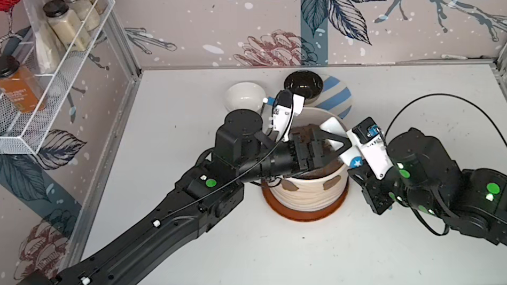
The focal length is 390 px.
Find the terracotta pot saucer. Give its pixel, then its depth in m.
(288, 213), 0.901 m
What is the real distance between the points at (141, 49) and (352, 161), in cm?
83.7
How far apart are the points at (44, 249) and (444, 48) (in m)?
1.210
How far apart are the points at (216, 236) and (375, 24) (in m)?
0.758
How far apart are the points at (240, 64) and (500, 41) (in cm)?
84.2
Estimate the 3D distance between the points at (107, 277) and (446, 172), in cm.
42.8
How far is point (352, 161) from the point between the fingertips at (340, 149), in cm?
3.1
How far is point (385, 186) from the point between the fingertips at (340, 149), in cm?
11.9
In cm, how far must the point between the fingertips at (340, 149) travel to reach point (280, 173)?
12.5
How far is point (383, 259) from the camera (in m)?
0.854
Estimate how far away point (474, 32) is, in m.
1.231
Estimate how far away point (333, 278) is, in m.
0.833
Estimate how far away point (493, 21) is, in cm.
119.6
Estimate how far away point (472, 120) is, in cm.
109.6
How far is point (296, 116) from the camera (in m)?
0.694
